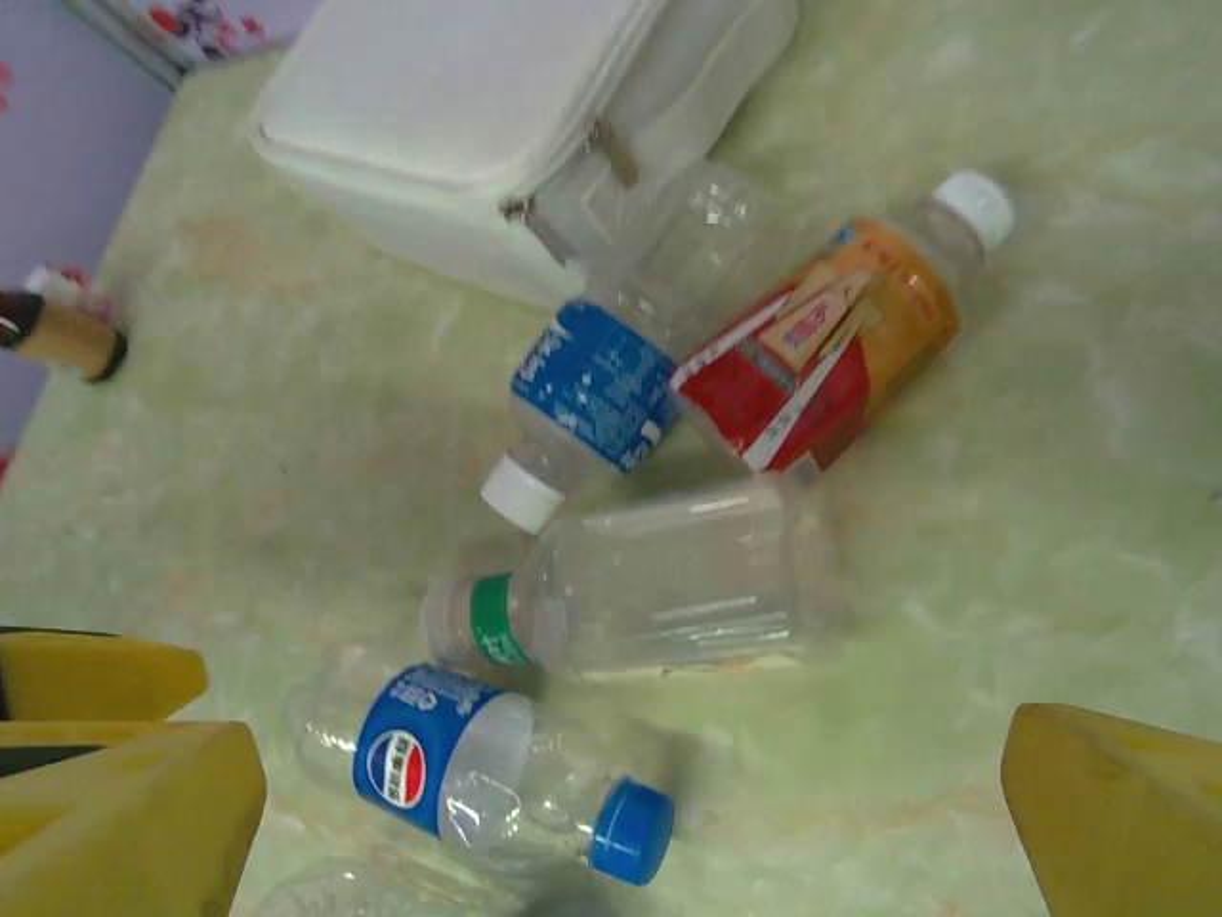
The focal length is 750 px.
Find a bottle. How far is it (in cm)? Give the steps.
Pixel: (711, 574)
Edge pixels: (620, 509), (635, 667)
Apparent size = sqrt((635 - 620)^2 + (667 - 509)^2) = 159 px
Physical size: about 5.4 cm
Depth = focal length * physical size / apparent size = 750 * 5.4 / 159 = 25.5 cm
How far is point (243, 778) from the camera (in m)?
0.09
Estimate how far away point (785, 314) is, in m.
0.26
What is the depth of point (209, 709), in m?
0.39
